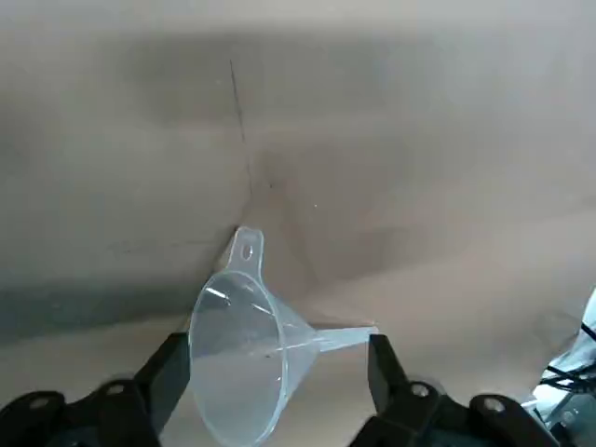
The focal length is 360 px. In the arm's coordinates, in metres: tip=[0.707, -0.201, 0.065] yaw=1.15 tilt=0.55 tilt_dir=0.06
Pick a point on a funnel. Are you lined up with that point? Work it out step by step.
Funnel: at (243, 358)
Going straight down, the gripper lands at: (257, 260)
Error right in the picture: about -0.017 m
Error up in the picture: about -0.050 m
Picture right, in the arm's axes = (cos(yaw), sin(yaw)) = (cos(1.15), sin(1.15)) = (0.408, 0.913)
Picture up, in the arm's axes = (-sin(yaw), cos(yaw)) = (-0.913, 0.408)
Move = error right * picture right + error up * picture up = -0.017 * (0.408, 0.913) + (-0.050) * (-0.913, 0.408) = (0.039, -0.036) m
New position = tip + move = (0.707, -0.201) + (0.039, -0.036) = (0.746, -0.237) m
Length of the move = sqrt(0.039^2 + (-0.036)^2) = 0.053 m
Lined up (within 0.02 m)? 0.053 >= 0.02, so no
